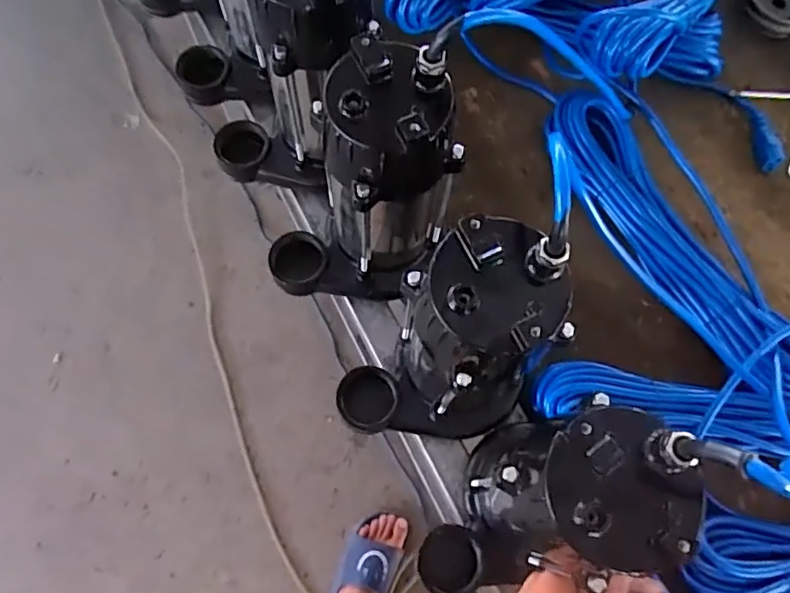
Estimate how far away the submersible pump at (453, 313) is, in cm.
44.8
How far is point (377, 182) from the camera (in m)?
0.435
